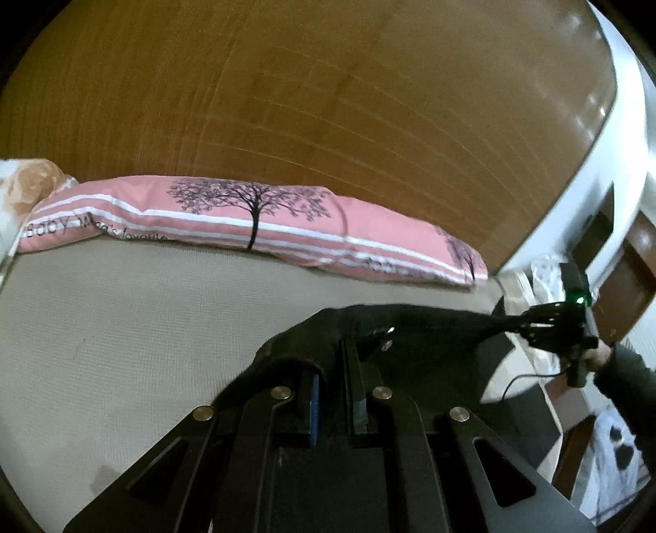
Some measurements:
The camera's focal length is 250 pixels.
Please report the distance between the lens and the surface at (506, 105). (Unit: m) around 0.413 m
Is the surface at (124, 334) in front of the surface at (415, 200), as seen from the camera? yes
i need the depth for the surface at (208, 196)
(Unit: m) around 0.316 m
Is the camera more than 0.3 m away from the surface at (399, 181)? yes
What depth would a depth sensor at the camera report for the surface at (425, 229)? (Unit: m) around 0.558 m
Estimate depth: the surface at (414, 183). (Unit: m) around 0.571 m
